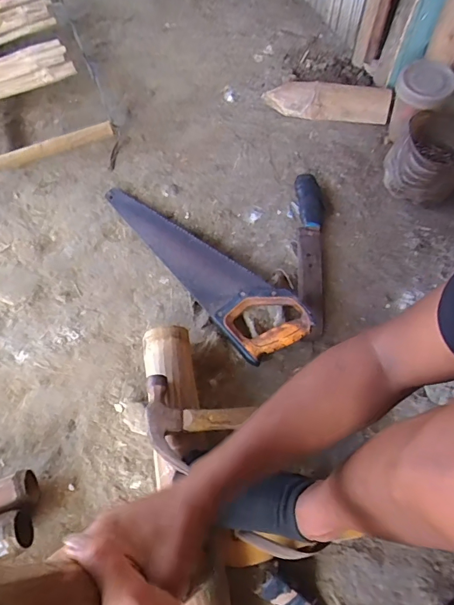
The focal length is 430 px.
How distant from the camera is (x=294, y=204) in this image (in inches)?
35.50

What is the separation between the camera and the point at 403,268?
0.833 m

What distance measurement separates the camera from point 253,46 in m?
1.174

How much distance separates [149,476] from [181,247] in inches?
16.42

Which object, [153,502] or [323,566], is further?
[323,566]

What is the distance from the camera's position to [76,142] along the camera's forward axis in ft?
3.260

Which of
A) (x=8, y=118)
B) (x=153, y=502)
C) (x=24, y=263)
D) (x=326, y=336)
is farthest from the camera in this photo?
(x=8, y=118)

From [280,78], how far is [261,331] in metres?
0.711

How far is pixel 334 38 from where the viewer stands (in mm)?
1127

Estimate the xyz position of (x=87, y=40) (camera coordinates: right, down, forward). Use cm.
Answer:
(-39.9, -75.0, 122.9)

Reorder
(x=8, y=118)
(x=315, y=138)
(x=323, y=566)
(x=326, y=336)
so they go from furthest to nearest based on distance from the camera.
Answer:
(x=8, y=118) → (x=315, y=138) → (x=326, y=336) → (x=323, y=566)

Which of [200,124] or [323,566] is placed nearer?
[323,566]

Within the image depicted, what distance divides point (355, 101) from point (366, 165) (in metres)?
0.164

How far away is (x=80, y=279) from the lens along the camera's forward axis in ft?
2.775

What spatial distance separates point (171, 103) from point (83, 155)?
255mm

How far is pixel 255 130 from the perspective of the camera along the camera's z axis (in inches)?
39.69

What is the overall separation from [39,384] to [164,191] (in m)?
0.463

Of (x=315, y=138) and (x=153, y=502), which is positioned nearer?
(x=153, y=502)

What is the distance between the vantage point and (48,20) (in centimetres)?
112.6

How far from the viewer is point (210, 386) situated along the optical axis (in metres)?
0.737

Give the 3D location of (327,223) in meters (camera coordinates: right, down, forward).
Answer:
(0.207, -0.163, 0.884)

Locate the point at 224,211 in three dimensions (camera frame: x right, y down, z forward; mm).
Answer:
(-5, -191, 900)

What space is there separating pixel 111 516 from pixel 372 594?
1.459 feet
